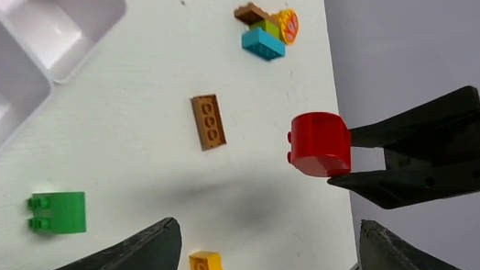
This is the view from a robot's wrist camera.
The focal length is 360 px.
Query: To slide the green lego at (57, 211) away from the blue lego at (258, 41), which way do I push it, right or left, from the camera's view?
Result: Left
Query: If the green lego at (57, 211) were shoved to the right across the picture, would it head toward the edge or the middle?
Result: The middle
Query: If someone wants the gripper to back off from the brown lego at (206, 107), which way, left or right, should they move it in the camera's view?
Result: Right
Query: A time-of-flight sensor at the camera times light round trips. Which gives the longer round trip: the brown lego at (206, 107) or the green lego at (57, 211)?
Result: The brown lego
